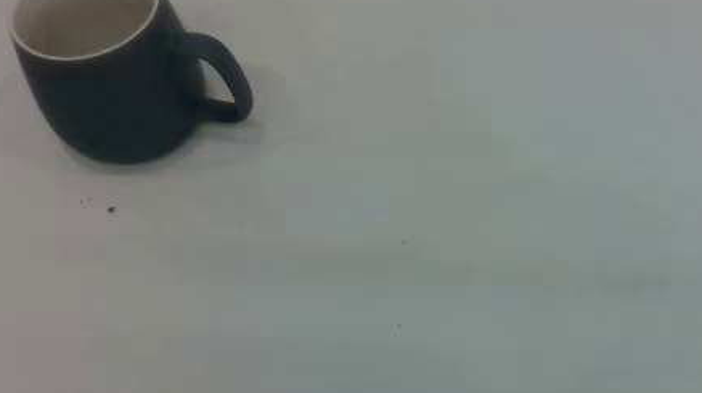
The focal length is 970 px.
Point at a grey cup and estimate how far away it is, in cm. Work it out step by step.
Location: (106, 63)
Edge pixels: (34, 96), (184, 29)
Size in pixels = √((184 − 34)² + (96 − 29)²) = 164 px
Physical size ≈ 9.0 cm
Distance from the camera = focal length × physical size ÷ size in pixels = 970 × 9.0 ÷ 164 = 53.2 cm
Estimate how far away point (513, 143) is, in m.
0.592
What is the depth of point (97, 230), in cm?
56.7
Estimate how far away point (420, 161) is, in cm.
58.7
